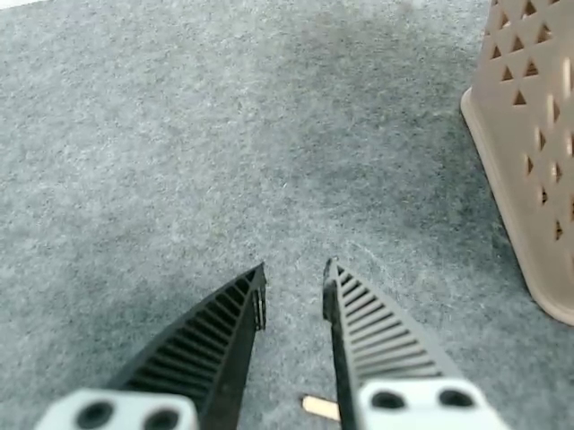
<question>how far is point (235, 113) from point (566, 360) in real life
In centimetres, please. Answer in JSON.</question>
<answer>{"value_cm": 21.2}</answer>
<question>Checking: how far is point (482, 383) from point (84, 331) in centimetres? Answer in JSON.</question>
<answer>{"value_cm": 17.9}</answer>
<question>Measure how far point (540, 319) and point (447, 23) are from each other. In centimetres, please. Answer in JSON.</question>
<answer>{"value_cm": 19.9}</answer>
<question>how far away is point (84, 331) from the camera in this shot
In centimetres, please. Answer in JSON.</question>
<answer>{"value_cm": 19.9}</answer>
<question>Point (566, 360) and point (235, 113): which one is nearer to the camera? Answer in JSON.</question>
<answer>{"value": "point (566, 360)"}</answer>
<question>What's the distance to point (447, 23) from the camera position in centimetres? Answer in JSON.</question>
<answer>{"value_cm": 26.9}</answer>
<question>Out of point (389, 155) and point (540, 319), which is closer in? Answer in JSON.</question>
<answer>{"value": "point (540, 319)"}</answer>
